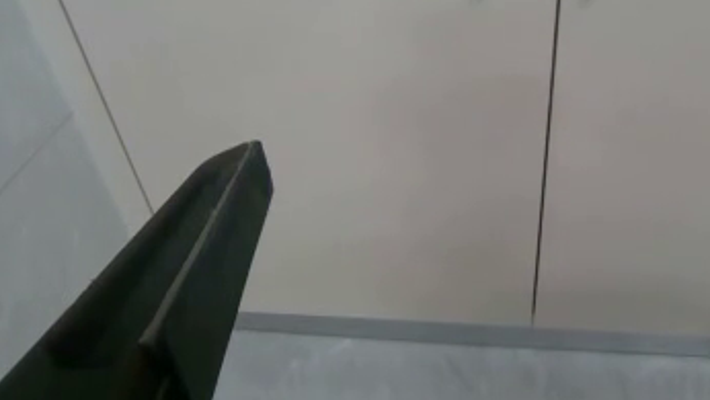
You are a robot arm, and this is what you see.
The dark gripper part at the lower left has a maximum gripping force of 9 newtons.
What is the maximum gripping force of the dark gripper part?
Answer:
Its maximum gripping force is 9 newtons.
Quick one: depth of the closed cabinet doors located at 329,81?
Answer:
around 55.0 centimetres
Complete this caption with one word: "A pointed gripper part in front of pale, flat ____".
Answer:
Panels
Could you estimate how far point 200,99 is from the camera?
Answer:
around 59.2 centimetres
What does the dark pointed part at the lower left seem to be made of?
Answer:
Hard plastic or metal
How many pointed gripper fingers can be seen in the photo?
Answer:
Just one
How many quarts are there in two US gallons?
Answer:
There are eight quarts in two US gallons.
